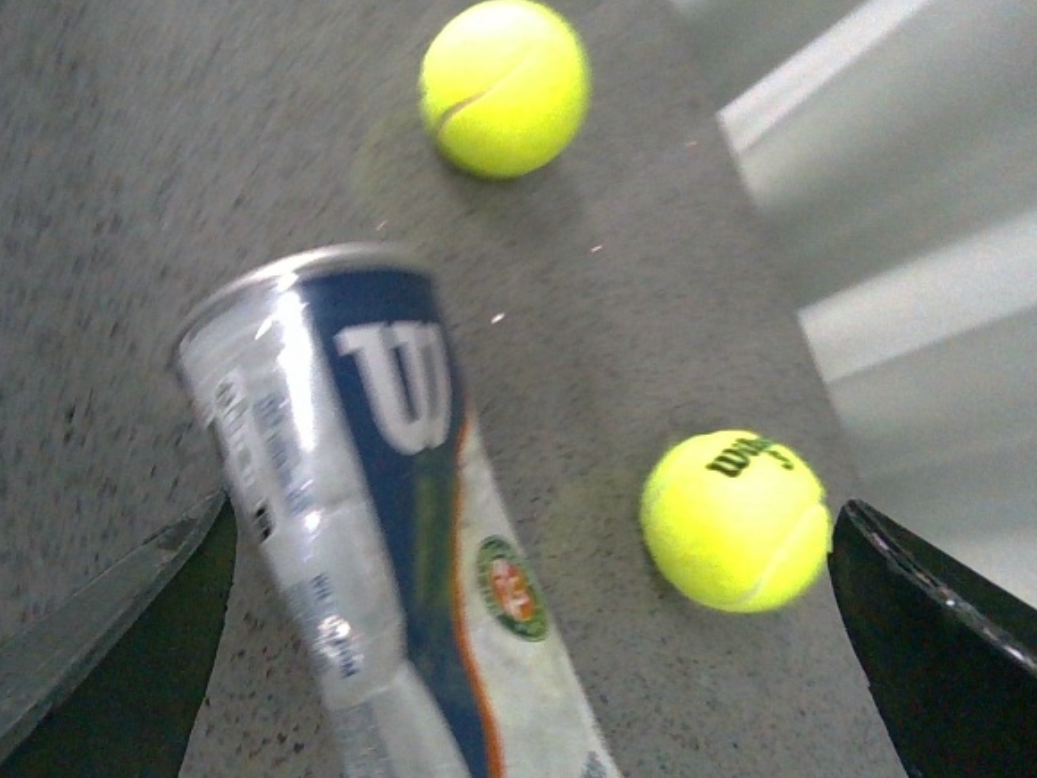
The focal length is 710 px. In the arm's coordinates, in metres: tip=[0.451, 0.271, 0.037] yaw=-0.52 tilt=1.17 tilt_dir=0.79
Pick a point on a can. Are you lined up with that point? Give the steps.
Can: pixel (315, 365)
Where the gripper would land if lowered straight down: (345, 602)
Error right in the image ≈ -0.018 m
Error up in the image ≈ 0.043 m
Image right, in the arm's axes = (cos(yaw), sin(yaw)) = (cos(-0.52), sin(-0.52)) = (0.868, -0.497)
Image up, in the arm's axes = (-sin(yaw), cos(yaw)) = (0.497, 0.868)
Move = error right · image right + error up · image up = -0.018 · (0.868, -0.497) + 0.043 · (0.497, 0.868) = (0.006, 0.046) m
New position = tip + move = (0.451, 0.271) + (0.006, 0.046) = (0.457, 0.317) m
Distance to move = √(0.006² + 0.046²) = 0.046 m
Lined up (within 0.02 m)? 0.046 ≥ 0.02, so no
